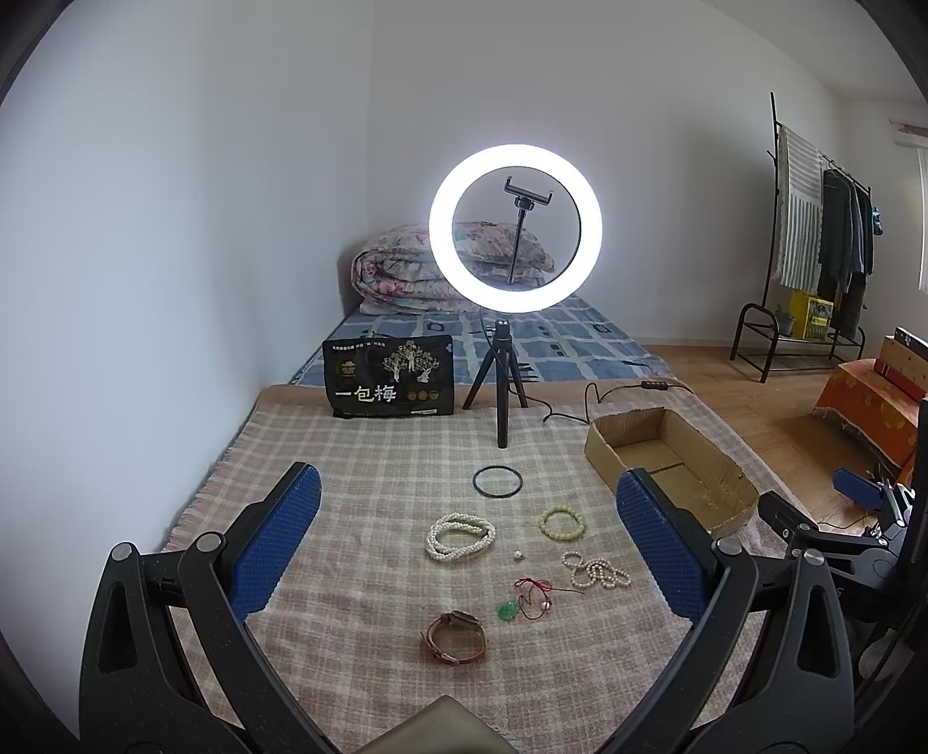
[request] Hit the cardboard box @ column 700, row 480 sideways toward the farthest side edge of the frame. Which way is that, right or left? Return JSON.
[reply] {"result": "left"}
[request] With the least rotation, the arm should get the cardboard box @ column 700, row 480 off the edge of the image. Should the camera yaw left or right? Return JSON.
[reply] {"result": "left"}
